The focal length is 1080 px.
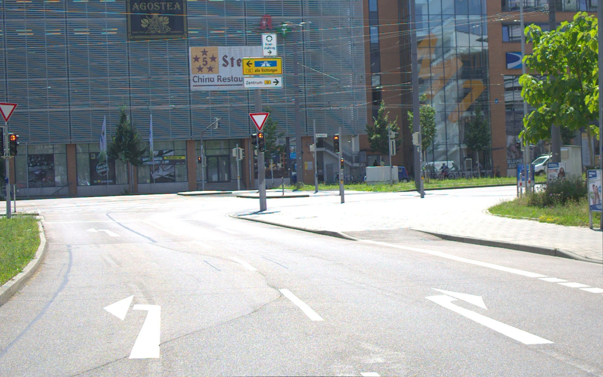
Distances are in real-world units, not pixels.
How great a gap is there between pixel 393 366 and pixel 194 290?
638 centimetres

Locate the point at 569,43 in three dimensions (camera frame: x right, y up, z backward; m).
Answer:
(8.22, 4.26, -32.80)

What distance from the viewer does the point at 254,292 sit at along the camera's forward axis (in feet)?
45.8

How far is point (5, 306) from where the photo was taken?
40.3 feet

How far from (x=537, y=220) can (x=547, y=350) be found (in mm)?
18175

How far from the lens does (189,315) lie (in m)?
11.6

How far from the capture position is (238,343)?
31.5 ft

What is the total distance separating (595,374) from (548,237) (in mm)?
14303

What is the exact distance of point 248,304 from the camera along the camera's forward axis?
12776 millimetres

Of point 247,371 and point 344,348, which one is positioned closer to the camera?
point 247,371

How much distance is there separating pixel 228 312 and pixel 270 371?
3597mm

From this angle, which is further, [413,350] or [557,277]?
[557,277]

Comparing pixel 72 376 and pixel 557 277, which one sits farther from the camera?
pixel 557 277

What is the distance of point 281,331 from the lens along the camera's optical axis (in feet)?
34.3

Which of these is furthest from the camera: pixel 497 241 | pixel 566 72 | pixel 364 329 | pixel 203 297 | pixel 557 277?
pixel 566 72

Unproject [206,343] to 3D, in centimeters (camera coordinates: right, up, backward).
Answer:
(-85, -144, -982)

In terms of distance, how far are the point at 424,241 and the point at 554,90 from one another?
10.6 meters

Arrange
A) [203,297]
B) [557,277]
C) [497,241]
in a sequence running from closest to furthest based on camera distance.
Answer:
[203,297]
[557,277]
[497,241]

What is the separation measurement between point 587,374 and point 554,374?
24 cm

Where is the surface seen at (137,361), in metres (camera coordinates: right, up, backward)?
(-1.34, -1.46, -8.91)

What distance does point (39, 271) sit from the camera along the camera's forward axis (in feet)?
53.9

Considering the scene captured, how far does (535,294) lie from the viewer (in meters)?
13.3

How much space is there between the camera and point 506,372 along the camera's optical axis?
322 inches
